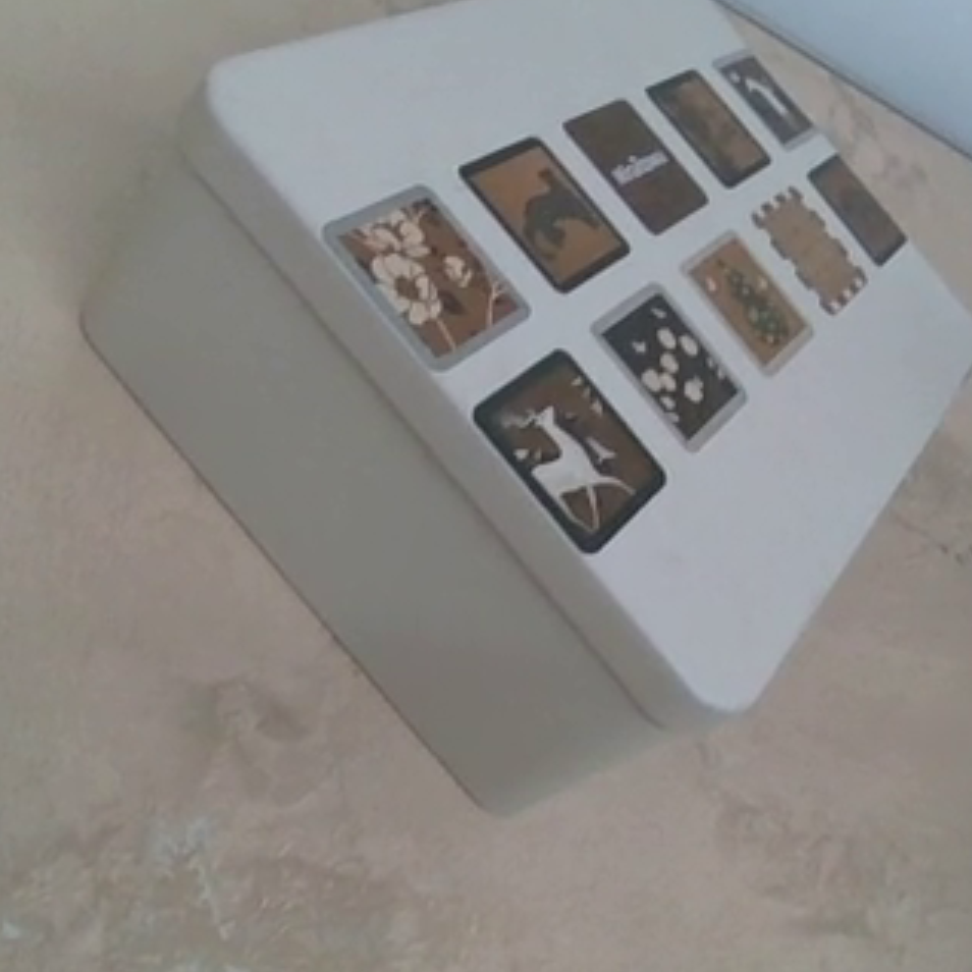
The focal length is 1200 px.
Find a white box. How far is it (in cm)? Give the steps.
Location: (787, 511)
Edges: (292, 42), (793, 640)
Apparent size = sqrt((793 - 292)**2 + (640 - 42)**2) = 780 px
Physical size ~ 17.6 cm
Distance = focal length * physical size / apparent size = 1200 * 17.6 / 780 = 27.1 cm
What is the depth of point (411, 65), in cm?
29.0
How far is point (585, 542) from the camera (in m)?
0.25
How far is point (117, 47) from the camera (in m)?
0.36
